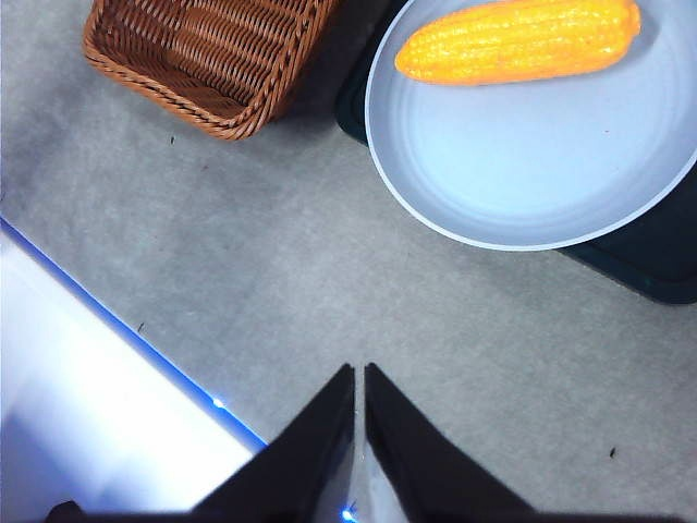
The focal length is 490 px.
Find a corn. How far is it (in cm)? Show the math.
Position in the image: (517, 41)
Opposite edges: (397, 52), (639, 28)
Span in pixels = √((639 - 397)² + (52 - 28)²) = 243 px
True span ≈ 13.7 cm
Distance = focal length · true span / span in pixels = 490 · 13.7 / 243 = 27.6 cm
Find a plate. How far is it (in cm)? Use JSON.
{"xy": [523, 163], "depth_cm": 30.9}
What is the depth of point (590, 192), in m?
0.292
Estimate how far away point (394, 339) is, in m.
0.328
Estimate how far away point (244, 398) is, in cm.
36.1
